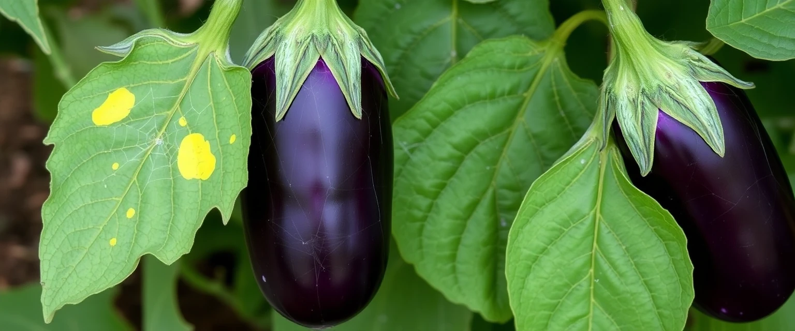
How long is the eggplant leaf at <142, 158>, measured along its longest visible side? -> I'd put the eggplant leaf at <142, 158> at 19.9 cm.
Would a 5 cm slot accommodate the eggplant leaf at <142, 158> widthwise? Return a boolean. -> false
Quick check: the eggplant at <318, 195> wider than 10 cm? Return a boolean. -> false
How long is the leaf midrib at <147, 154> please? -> 17.0 cm or so.
